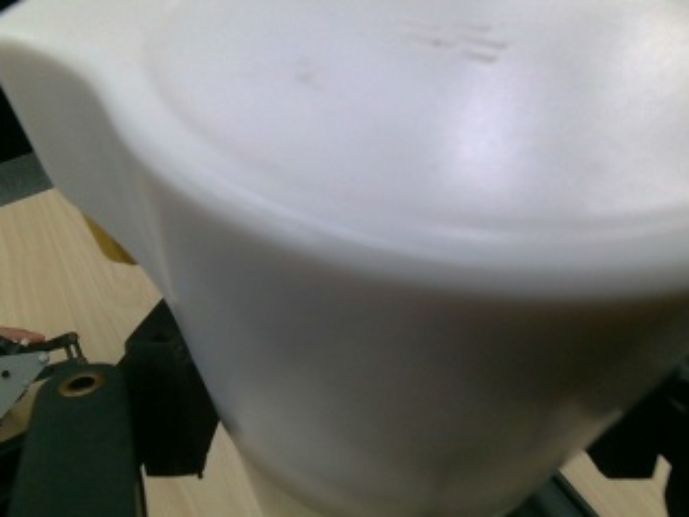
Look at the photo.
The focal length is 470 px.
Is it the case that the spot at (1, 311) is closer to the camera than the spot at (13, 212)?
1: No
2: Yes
2: Yes
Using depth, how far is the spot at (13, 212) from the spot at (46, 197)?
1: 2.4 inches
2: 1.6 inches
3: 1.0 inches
2: 1.6 inches
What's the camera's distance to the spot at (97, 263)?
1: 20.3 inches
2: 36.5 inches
1: 20.3 inches
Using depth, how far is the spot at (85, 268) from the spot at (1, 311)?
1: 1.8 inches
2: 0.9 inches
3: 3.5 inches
3: 3.5 inches
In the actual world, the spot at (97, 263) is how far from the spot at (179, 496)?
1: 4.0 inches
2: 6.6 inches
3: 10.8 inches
3: 10.8 inches
